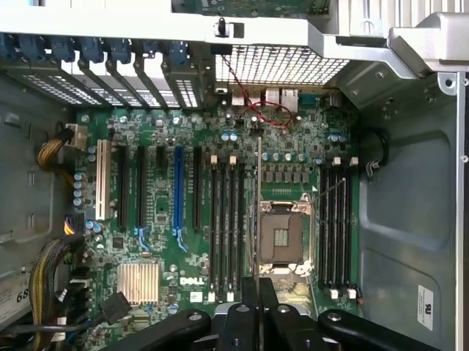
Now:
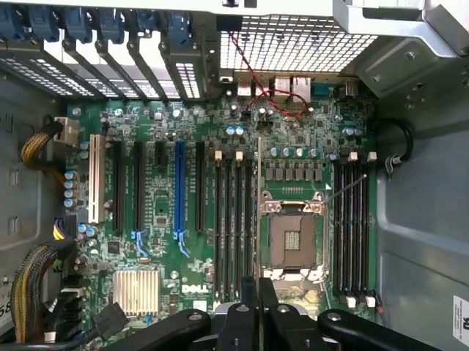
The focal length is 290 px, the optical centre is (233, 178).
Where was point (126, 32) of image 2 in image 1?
[133, 54]
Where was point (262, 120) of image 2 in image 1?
[254, 127]
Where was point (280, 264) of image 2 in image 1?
[270, 259]
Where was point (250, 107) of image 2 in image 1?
[244, 116]
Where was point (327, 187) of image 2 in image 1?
[314, 189]
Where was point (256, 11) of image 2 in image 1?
[244, 40]
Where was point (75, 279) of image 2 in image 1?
[82, 271]
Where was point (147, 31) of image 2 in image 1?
[151, 52]
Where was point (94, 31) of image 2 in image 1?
[105, 52]
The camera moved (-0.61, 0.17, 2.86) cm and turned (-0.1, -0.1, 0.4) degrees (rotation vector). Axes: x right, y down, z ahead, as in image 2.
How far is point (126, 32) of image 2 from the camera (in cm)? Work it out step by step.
In image 1: (133, 54)
Lens distortion: small
Without the rotation = (133, 54) rotated by (0.1, 0.1, -0.4) degrees = (133, 54)
Disparity in y = 54 - 32 = 22 px
Pixels from centre = 54 - 178 = -124 px
Depth = (focal length * move down - pixels from centre * move ahead) / disparity = (290 * 0.17 - (-124) * 2.86) / 22 = (49.3 - (-354.64)) / 22 = 403.94 / 22 = 18.4 cm
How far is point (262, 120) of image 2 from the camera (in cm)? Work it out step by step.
In image 1: (254, 127)
Lens distortion: small
Without the rotation = (254, 127) rotated by (0.1, 0.1, -0.4) degrees = (254, 126)
Disparity in x = 254 - 262 = -8 px, too small to triangulate
Depth by eye ≈ 30.1 cm
